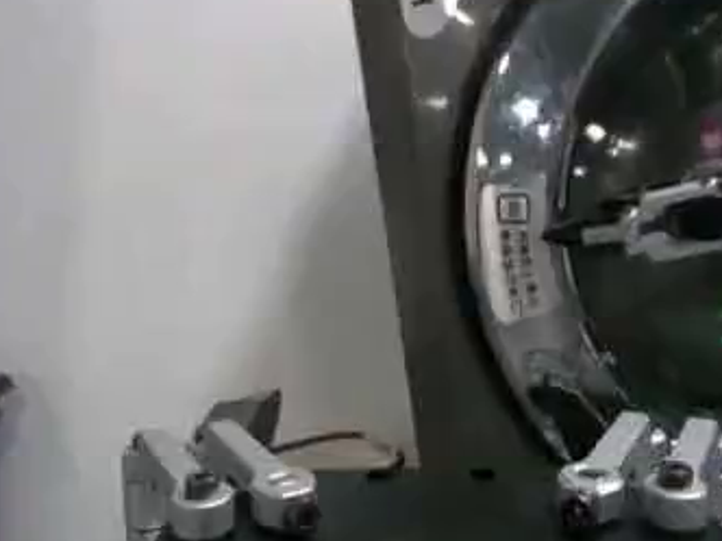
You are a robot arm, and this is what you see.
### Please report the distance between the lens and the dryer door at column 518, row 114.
52 centimeters

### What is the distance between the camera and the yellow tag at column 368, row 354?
I don't see the yellow tag anywhere in the frame.

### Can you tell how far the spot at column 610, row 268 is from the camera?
52 centimeters

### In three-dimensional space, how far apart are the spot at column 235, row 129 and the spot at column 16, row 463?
91 centimeters

